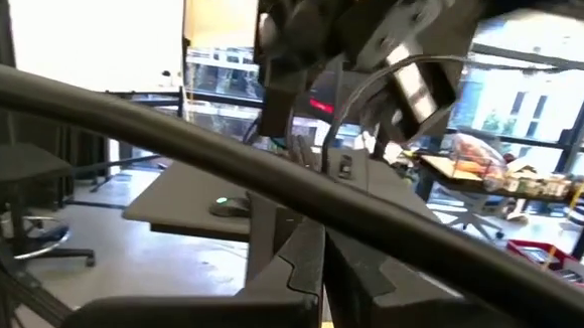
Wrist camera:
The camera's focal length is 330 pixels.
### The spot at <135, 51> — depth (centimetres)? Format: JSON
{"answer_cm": 252.0}

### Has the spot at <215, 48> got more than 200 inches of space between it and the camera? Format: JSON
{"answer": false}

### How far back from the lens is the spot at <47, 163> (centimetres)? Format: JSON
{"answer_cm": 167.8}

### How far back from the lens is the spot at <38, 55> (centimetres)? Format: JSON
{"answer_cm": 202.8}

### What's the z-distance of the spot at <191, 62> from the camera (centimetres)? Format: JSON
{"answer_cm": 302.9}

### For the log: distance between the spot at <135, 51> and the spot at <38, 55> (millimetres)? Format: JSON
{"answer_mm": 647}

